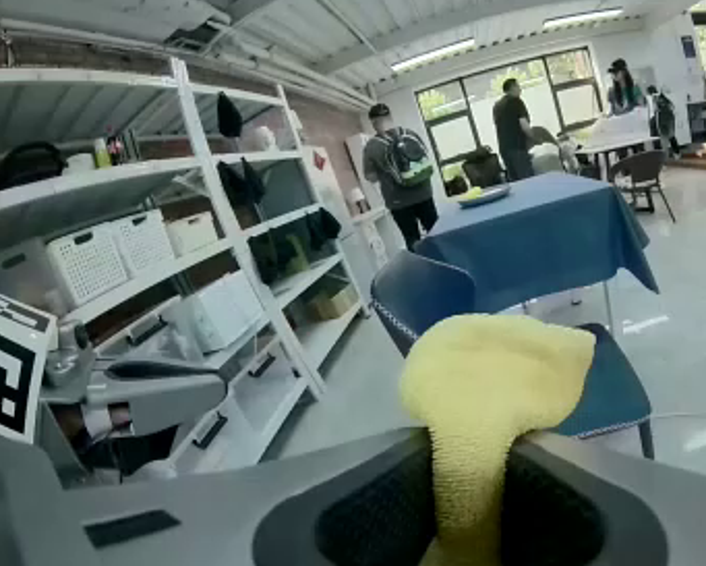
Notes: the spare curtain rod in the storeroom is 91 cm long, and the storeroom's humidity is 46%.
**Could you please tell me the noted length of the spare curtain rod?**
91 cm

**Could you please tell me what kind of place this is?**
An indoor workshop or office space

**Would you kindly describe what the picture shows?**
A gripper holds a fluffy yellow cloth in a bright room with white shelves on the left, a table and chairs, and several people in the background.

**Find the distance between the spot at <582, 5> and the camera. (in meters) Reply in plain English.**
About 2.72 metres.

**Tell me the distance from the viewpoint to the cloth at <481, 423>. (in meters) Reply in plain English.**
Roughly 0.09 metres from the viewpoint.

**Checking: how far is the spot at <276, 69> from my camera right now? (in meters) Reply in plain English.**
The spot at <276, 69> sits about 3.00 metres away.

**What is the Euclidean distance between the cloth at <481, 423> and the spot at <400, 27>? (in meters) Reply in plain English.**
My estimate is 4.73 metres.

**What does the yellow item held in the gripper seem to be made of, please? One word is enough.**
Fabric

